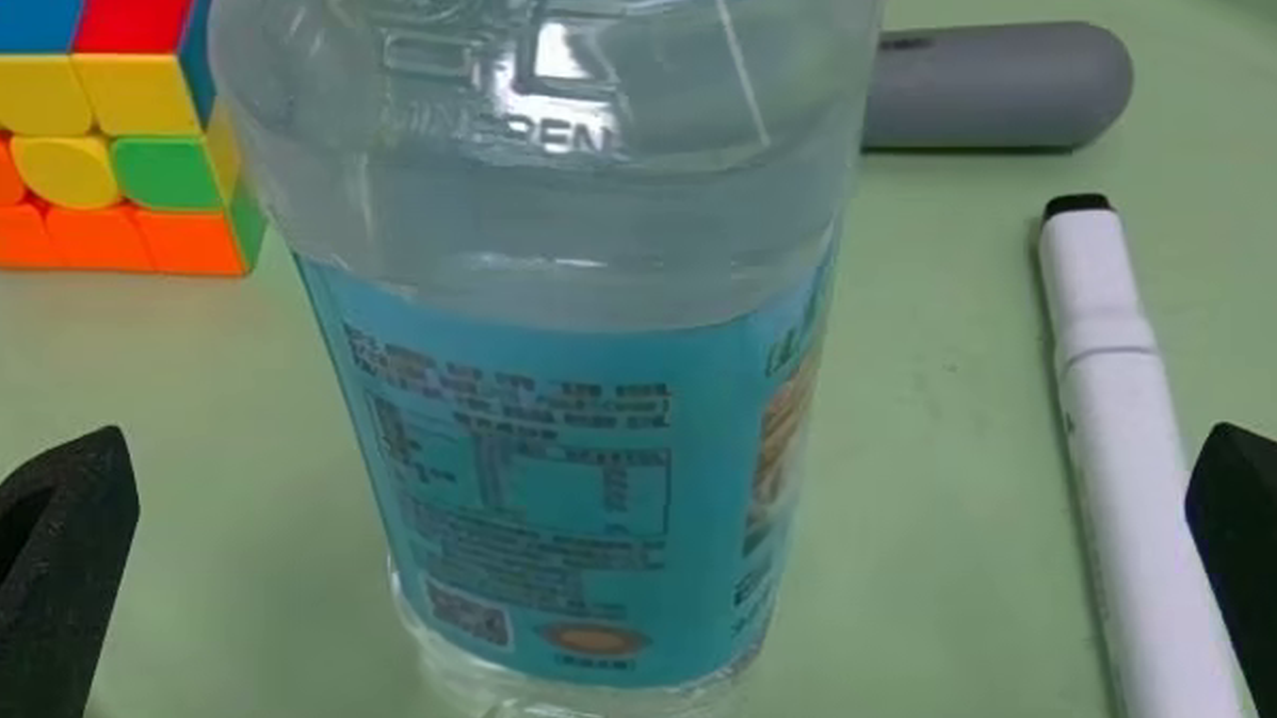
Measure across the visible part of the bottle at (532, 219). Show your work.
Actual span ~ 5.4 cm
Opposite edges: (256, 179), (831, 264)
Span in the image = sqrt((831 - 256)**2 + (264 - 179)**2) = 581 px
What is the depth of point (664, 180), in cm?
11.6
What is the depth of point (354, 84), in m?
0.117
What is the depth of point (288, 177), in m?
0.125
